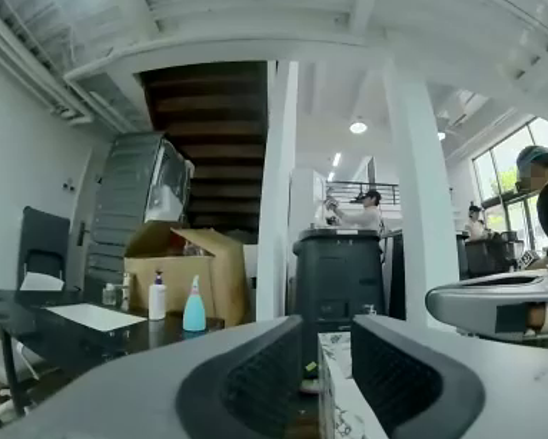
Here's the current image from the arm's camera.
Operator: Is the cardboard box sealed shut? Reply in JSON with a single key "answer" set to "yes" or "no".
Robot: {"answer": "no"}
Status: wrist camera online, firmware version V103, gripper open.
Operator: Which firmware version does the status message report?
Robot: Version V103
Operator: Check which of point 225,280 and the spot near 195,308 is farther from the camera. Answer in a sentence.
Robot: Of the two, point 225,280 and the spot near 195,308, the farther is point 225,280.
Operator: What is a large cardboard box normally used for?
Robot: It is normally used for packing, storing or shipping things.
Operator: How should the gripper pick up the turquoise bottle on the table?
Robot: Grip its body gently, keeping it upright
